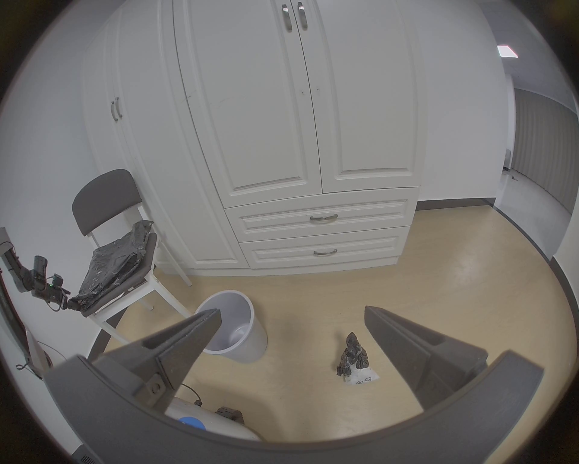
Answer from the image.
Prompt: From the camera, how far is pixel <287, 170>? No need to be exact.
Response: Roughly 51 cm.

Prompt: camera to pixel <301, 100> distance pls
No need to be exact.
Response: Roughly 38 cm.

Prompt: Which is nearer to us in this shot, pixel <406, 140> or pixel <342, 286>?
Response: Pixel <406, 140>.

